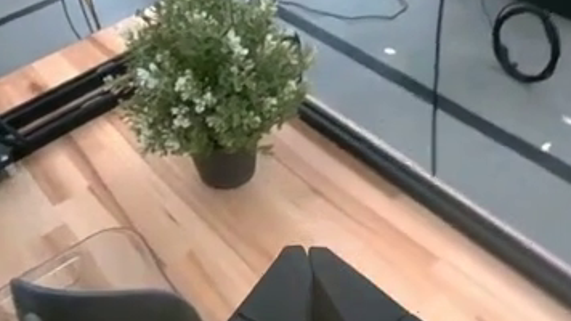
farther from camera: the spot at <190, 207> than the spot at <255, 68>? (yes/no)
yes
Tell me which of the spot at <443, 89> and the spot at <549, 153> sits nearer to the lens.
spot at <549, 153>
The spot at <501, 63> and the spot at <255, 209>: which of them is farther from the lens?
spot at <501, 63>
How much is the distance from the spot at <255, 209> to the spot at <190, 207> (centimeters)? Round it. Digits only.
7
